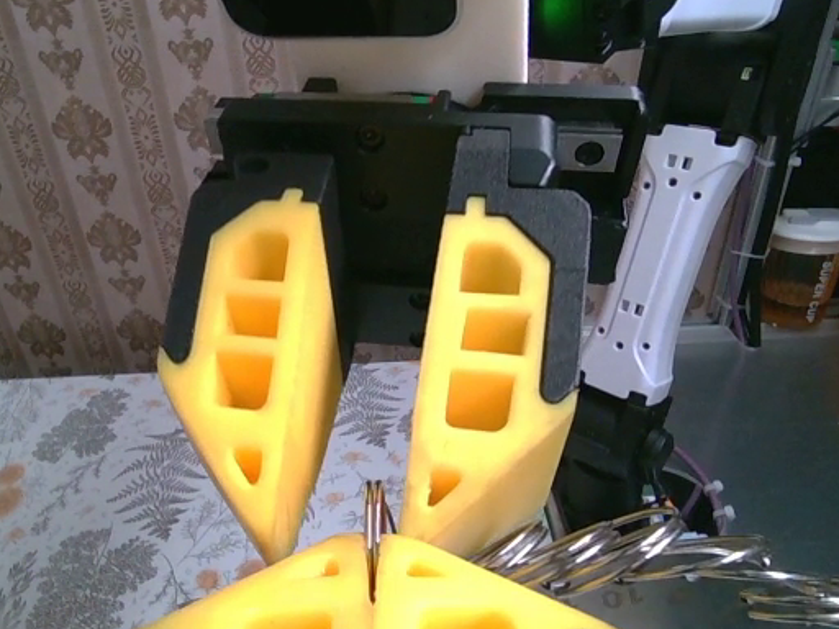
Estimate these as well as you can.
what length is the cup at [810, 241]
Roughly is fine.
15 cm.
Would the cup at [810, 241] make it through a 4 cm-wide passage?
No.
